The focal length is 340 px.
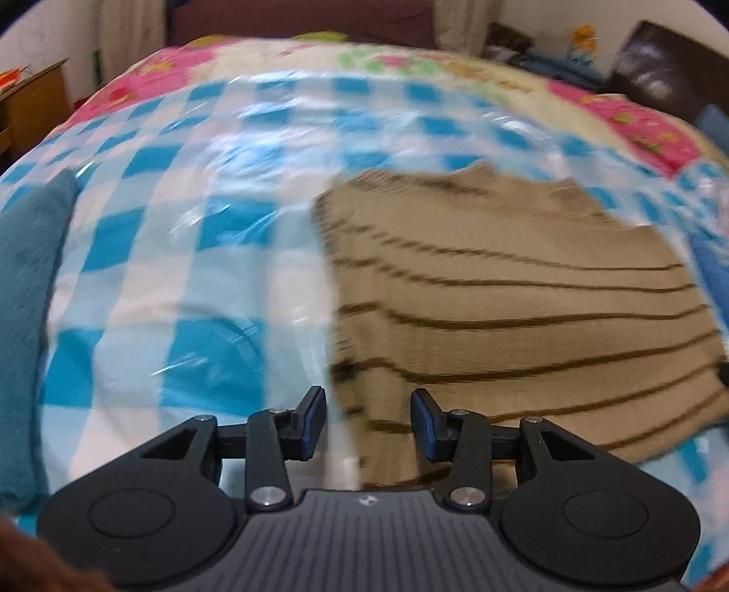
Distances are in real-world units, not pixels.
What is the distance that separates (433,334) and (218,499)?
0.432 ft

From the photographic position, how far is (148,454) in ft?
0.226

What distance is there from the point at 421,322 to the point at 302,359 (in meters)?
0.065

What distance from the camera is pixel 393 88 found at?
1.428 ft

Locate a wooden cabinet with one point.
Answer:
(32,105)

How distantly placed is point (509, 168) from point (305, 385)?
329 millimetres

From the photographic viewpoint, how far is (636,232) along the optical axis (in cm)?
29.4

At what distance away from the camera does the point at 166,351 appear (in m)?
0.160

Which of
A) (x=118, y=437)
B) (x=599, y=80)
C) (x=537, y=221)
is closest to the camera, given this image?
(x=118, y=437)

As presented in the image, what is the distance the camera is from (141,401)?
14.3 cm

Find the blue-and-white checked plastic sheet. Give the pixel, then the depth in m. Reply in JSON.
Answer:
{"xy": [192, 237], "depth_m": 0.209}

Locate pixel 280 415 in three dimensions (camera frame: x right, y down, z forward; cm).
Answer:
(-2.8, 3.3, 10.4)

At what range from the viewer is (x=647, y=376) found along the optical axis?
0.169 meters

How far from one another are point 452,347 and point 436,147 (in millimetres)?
285

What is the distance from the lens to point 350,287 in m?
0.179

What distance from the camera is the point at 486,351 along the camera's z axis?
0.164 m

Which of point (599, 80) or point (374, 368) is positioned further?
point (599, 80)

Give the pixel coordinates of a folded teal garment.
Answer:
(28, 319)

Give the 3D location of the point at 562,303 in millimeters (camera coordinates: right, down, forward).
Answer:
(123, -7, 188)

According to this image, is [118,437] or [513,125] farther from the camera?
[513,125]
